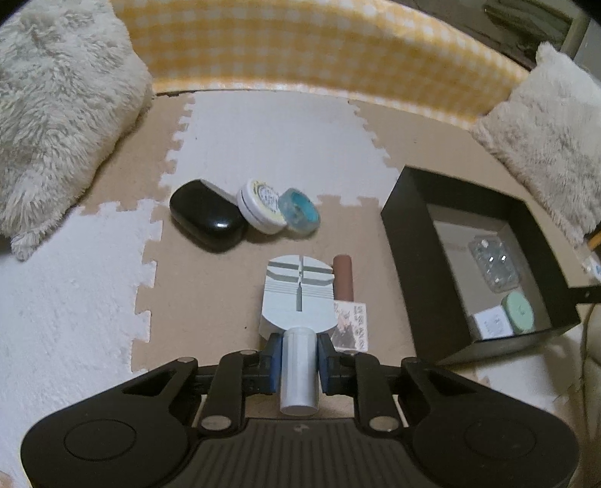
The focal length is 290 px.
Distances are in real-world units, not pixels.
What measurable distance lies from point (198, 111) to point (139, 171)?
6.24 inches

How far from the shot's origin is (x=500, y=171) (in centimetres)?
48.3

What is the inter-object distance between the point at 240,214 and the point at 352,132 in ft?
0.886

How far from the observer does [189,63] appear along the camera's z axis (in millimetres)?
399

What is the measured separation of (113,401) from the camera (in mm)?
56

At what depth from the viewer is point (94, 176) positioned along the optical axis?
0.902 feet

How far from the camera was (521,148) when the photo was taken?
45.0 cm

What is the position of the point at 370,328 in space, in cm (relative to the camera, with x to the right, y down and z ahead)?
(5.8, 6.9, 22.3)

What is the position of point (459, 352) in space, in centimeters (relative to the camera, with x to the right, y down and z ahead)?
(11.3, 7.4, 16.7)

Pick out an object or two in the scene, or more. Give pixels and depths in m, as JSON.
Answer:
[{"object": "gel polish bottle", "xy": [343, 276], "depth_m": 0.229}, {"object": "white round tin", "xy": [261, 202], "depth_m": 0.235}, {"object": "yellow checked barrier", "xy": [312, 45], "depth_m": 0.397}, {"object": "teal jar", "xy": [299, 211], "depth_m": 0.250}, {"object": "black case", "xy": [206, 215], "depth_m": 0.230}]

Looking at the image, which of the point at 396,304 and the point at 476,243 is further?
the point at 476,243

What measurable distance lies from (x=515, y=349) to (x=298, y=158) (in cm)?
32.7

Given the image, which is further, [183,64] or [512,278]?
[183,64]

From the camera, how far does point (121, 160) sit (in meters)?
0.298

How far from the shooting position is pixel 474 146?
0.518 metres

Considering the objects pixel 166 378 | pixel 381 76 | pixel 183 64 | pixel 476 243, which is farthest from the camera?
pixel 381 76

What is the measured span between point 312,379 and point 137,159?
32.7cm

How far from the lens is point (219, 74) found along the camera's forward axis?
437mm
